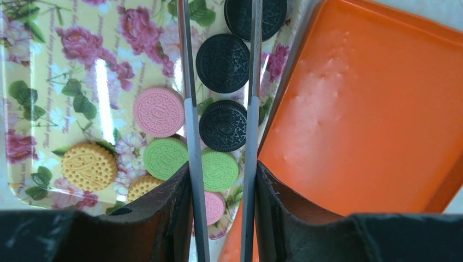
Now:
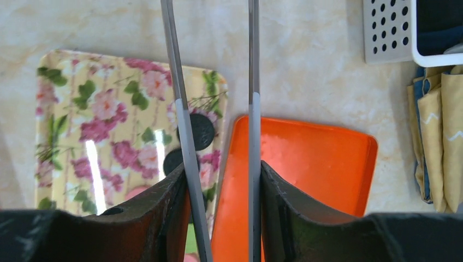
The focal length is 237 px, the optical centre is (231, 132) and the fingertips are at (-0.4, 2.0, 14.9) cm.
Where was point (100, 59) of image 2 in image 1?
out of view
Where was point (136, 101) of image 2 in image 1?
out of view
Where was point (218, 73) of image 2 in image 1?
out of view
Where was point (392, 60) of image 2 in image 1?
out of view
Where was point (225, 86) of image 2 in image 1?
out of view
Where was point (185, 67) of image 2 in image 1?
out of view
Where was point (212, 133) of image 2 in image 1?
[281, 15]
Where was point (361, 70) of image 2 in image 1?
out of view
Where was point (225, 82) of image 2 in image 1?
out of view
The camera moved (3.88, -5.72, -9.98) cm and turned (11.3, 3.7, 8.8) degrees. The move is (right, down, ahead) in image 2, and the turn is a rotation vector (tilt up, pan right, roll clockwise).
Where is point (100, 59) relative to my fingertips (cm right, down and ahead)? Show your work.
In image 1: out of view, so can't triangulate
Depth ~ 26.9 cm
Right of the camera ~ -15.1 cm
Down from the camera ~ -8.4 cm
From the fingertips = (right, down, depth) - fingertips = (-15.1, -8.4, 26.9) - (-0.4, 2.0, 14.9) = (-14.7, -10.4, 12.0) cm
Between the fingers? no
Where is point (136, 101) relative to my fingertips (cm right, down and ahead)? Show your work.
In image 1: out of view, so can't triangulate
Depth ~ 28.6 cm
Right of the camera = (x - centre x) * depth / focal length = (136 - 231) * 28.6 / 237 = -11.5 cm
Down from the camera = (y - centre y) * depth / focal length = (101 - 132) * 28.6 / 237 = -3.7 cm
From the fingertips = (right, down, depth) - fingertips = (-11.5, -3.7, 28.6) - (-0.4, 2.0, 14.9) = (-11.1, -5.7, 13.7) cm
Between the fingers? no
